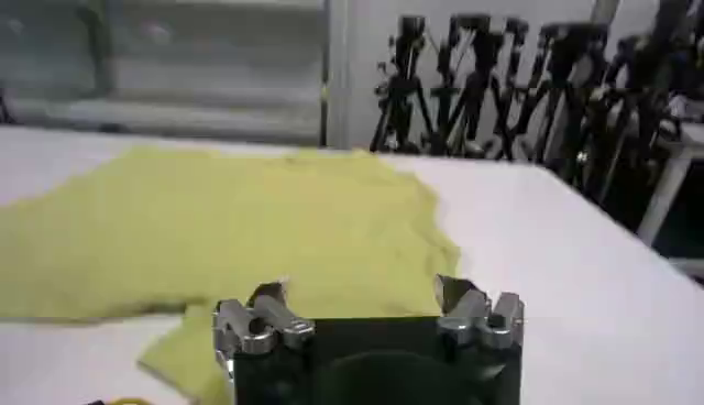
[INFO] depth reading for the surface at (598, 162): 126.0 centimeters
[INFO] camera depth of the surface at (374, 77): 160.4 centimeters
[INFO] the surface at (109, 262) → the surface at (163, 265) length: 4.4 centimeters
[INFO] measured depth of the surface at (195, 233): 34.0 centimeters
